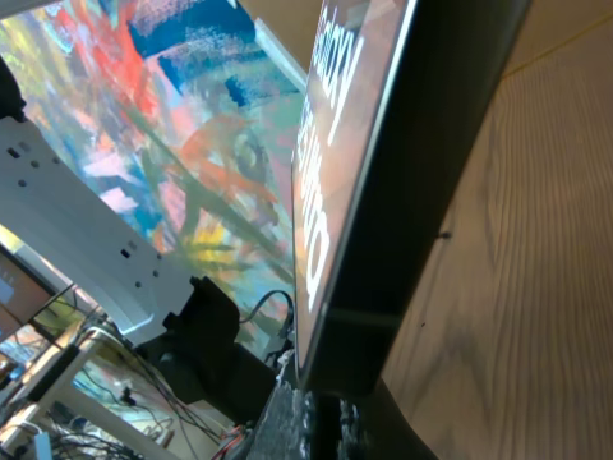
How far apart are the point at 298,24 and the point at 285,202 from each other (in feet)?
1.41

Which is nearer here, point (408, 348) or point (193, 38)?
point (408, 348)

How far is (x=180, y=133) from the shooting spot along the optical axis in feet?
3.34

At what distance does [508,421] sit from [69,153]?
1.30 m

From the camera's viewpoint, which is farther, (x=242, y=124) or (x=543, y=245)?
(x=242, y=124)

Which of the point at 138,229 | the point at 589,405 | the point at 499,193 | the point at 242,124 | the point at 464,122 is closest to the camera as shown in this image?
the point at 464,122

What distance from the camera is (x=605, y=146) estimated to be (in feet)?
1.27

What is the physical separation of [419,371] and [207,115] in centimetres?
78.5

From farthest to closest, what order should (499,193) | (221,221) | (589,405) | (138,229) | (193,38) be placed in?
(138,229) → (221,221) → (193,38) → (499,193) → (589,405)

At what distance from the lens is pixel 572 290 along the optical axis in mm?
301

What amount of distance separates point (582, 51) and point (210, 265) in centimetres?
109.7

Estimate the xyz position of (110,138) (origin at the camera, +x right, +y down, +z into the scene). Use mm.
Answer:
(-523, -244, 1114)

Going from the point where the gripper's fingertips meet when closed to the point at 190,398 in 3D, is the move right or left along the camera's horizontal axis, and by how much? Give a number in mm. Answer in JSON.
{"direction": "left", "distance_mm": 108}

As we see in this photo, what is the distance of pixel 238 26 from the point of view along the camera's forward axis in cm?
78.9

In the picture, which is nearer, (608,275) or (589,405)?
(589,405)

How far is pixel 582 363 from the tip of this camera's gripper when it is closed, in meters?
0.24

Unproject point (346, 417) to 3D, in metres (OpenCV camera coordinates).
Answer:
(0.006, 0.029, 0.065)

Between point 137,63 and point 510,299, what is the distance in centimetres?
91.3

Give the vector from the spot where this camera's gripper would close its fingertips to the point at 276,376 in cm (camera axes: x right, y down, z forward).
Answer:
(-3.3, 11.7, 33.5)

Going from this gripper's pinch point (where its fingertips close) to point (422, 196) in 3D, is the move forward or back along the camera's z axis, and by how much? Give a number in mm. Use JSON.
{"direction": "back", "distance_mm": 44}

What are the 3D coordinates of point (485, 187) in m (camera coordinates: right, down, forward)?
(0.210, -0.050, 0.479)

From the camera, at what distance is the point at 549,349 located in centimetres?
28.1

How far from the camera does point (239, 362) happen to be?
0.40m

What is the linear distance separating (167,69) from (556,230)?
83.8cm

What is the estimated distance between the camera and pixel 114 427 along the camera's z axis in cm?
133.2

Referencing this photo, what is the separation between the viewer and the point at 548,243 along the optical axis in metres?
0.35

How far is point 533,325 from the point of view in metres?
0.30
